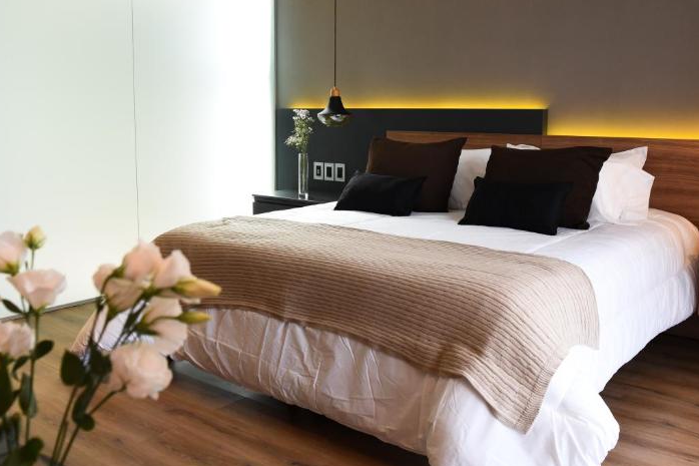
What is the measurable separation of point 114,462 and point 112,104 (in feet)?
8.35

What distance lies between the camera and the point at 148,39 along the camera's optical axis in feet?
14.7

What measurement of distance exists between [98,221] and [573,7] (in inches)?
121

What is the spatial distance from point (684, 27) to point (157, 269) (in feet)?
11.9

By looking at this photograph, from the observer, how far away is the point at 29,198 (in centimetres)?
398

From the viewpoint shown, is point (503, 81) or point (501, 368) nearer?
point (501, 368)

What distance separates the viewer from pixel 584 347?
2454 mm

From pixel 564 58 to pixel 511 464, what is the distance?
2637 mm

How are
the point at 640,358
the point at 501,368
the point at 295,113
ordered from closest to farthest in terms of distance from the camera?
the point at 501,368 < the point at 640,358 < the point at 295,113

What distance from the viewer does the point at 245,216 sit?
3.50 meters

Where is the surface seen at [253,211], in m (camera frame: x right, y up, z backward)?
(-0.66, 0.15, -4.87)

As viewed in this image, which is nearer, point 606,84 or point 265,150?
point 606,84

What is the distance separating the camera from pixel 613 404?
303cm

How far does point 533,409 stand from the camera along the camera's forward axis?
2.15 meters

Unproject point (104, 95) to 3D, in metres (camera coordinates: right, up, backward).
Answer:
(-1.50, 0.84, -4.26)

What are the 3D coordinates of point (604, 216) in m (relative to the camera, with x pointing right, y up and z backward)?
(1.20, 0.08, -3.43)

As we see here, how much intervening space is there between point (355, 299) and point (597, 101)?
2239 mm

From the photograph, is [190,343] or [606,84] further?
[606,84]

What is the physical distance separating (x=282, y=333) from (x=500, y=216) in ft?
4.10

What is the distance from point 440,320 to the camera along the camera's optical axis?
2.29 metres

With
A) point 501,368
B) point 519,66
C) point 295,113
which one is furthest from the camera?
point 295,113

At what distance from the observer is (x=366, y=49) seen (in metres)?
4.87

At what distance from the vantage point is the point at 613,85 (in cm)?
393
